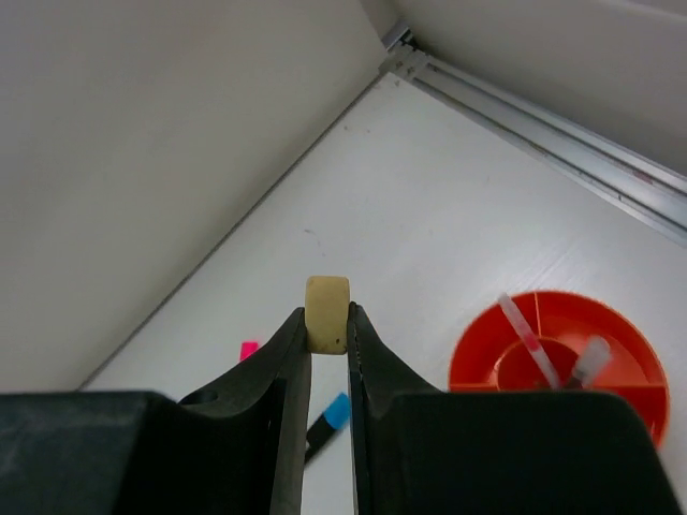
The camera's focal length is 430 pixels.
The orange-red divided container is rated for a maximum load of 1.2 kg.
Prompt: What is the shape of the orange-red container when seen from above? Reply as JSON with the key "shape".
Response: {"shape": "round"}

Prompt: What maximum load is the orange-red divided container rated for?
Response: 1.2 kg

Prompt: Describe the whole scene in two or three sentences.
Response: Two dark gripper fingers hold a small pale yellow block above a white surface. Below are a black marker-like item with a blue end, a small pink object and a round orange-red container divided into sections with a couple of items in it. Pale walls surround the surface, and a metal rail runs along one edge.

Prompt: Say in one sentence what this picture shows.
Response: A dark two-fingered gripper is holding a small yellowish block over a white work surface with a few small items and a round divided container on it.

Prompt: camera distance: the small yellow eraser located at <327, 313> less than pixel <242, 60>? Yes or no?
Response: Yes.

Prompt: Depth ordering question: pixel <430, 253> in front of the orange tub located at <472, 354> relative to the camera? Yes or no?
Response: No.

